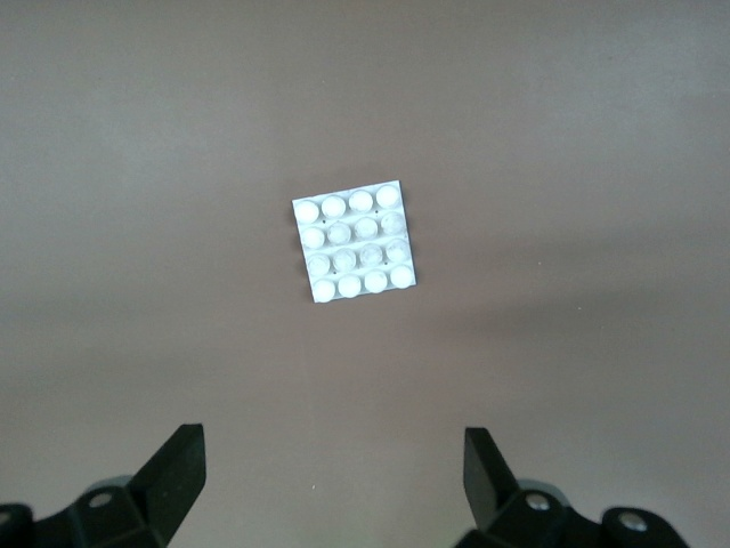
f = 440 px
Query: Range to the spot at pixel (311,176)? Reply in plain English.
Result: The camera is 0.516 m from the spot at pixel (311,176).
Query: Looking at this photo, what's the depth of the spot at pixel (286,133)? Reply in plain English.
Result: The depth is 0.504 m.
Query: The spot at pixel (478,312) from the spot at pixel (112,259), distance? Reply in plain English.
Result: Around 0.456 m, point to point.
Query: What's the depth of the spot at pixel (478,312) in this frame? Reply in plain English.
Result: Approximately 0.553 m.
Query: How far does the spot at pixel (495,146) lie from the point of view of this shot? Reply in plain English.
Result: 0.507 m from the camera.
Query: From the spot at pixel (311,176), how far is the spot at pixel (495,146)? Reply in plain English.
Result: About 0.215 m apart.
